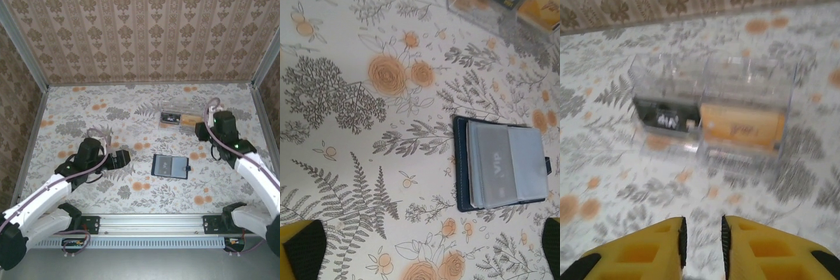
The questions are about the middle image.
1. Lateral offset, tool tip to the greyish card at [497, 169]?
77 mm right to line up with the greyish card at [497, 169].
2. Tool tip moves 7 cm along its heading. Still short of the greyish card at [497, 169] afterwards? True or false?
True.
